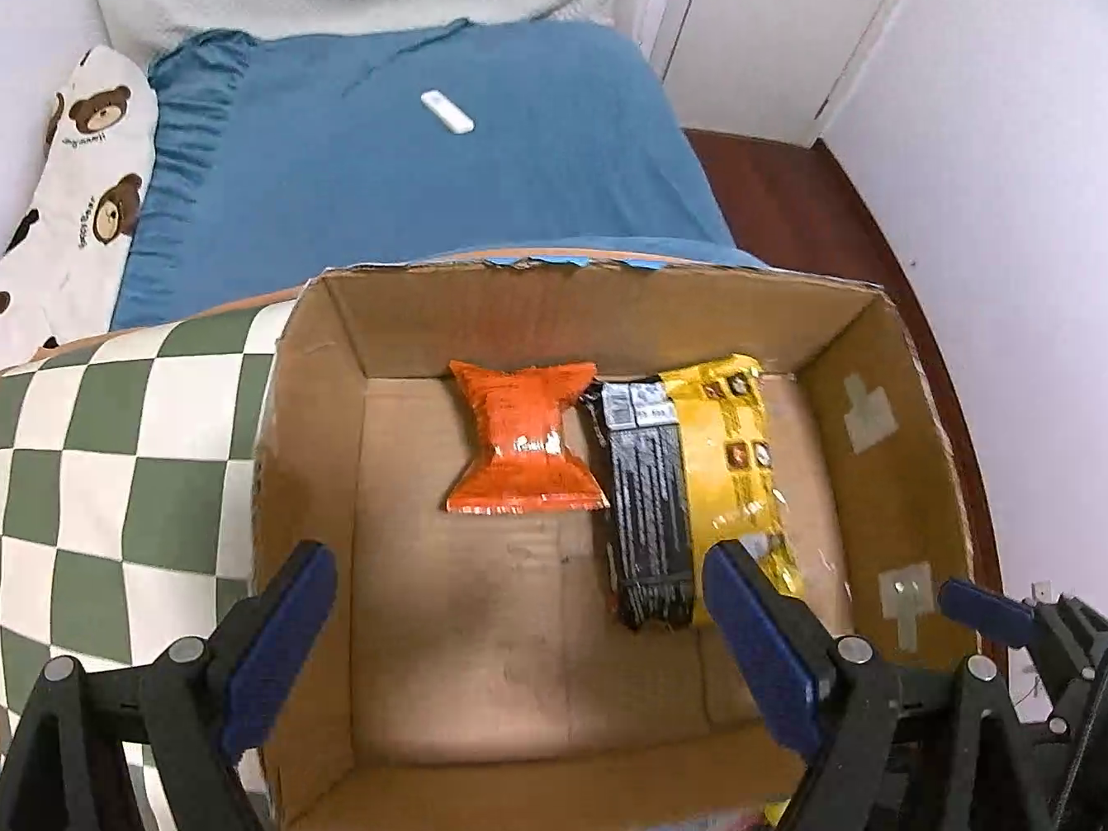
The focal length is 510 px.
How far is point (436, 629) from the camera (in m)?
0.257
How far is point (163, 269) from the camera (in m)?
0.732
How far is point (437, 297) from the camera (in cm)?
24.9
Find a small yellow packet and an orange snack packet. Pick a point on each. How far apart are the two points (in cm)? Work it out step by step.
Small yellow packet: at (736, 499), depth ~ 25.7 cm
Orange snack packet: at (524, 469), depth ~ 26.4 cm
Difference in the image plane ~ 11.7 cm
Depth difference = 26.4 - 25.7 = 0.7 cm
Straight-line distance = sqrt(difference in the image plane**2 + depth difference**2) = sqrt(11.7**2 + 0.7**2) = 11.7 cm
